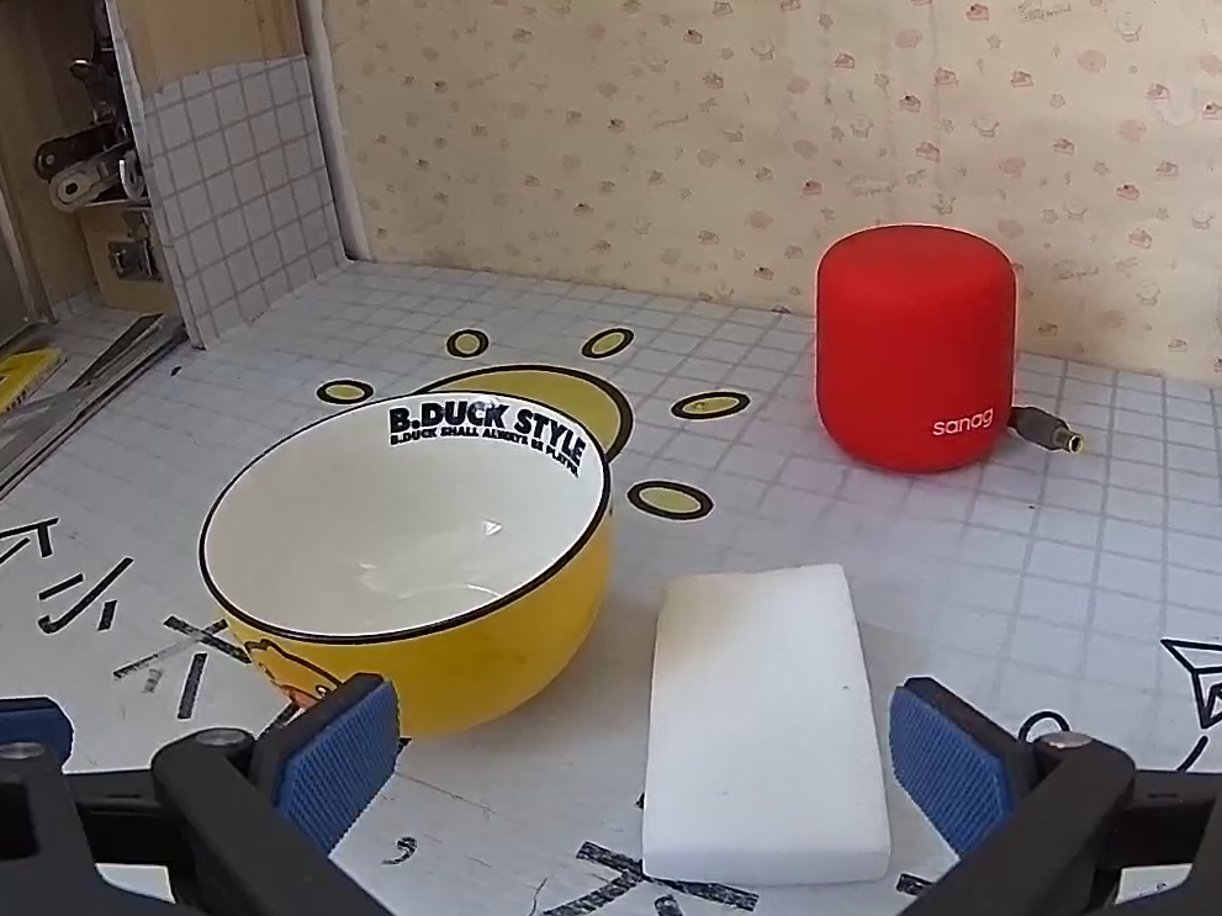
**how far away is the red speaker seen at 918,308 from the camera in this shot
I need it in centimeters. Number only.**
30.9

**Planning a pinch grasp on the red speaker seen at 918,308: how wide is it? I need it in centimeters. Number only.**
7.6

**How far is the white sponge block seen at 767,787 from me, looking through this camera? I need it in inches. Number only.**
8.5

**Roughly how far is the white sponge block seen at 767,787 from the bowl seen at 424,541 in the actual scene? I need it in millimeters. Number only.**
136

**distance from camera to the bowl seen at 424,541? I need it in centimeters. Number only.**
28.8

